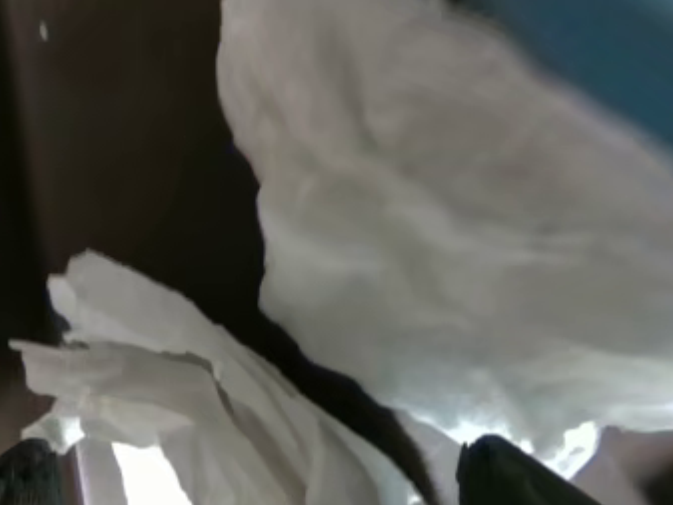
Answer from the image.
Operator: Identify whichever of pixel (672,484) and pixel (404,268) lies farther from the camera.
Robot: pixel (672,484)
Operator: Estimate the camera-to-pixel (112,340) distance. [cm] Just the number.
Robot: 9.9
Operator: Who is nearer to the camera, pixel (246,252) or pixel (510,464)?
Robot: pixel (510,464)
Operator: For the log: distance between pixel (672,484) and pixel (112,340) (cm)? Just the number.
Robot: 10.8
